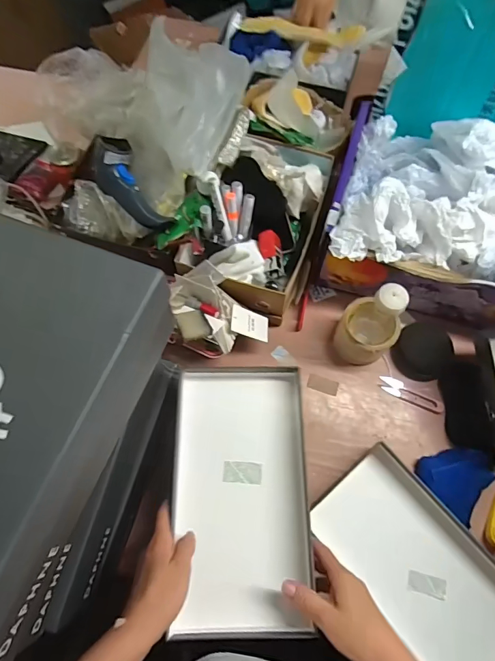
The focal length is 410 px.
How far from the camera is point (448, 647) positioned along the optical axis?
52.4cm

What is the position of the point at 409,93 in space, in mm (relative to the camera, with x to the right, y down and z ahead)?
(272, -397, 680)

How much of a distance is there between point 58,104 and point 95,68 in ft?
0.323

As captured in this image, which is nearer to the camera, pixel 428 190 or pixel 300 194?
pixel 428 190

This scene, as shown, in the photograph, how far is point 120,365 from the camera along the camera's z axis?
304mm

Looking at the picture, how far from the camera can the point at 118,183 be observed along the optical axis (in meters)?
0.622

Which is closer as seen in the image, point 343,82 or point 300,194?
point 300,194

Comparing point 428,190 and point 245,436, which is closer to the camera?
point 245,436

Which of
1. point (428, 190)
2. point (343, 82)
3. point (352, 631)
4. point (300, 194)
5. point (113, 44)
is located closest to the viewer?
point (352, 631)

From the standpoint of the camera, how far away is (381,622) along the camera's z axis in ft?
1.336

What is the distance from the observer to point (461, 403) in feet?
2.104

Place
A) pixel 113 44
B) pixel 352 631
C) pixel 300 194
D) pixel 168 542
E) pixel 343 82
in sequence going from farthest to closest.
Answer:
pixel 113 44 > pixel 343 82 > pixel 300 194 > pixel 168 542 > pixel 352 631

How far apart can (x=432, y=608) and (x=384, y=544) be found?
0.093 m

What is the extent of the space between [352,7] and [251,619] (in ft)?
3.804

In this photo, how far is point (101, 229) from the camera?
2.076 ft

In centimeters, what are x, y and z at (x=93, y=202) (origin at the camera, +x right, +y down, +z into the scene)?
(-23.8, -19.7, 62.5)

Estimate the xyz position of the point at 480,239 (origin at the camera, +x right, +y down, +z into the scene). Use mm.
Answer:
(323, -126, 563)

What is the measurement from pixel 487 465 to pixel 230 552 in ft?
1.315

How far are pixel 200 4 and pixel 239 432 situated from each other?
231.3 centimetres

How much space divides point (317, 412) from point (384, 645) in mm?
309

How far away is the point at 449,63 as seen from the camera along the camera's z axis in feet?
1.984

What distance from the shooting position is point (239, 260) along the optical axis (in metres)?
0.642

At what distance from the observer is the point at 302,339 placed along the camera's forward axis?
2.304 feet
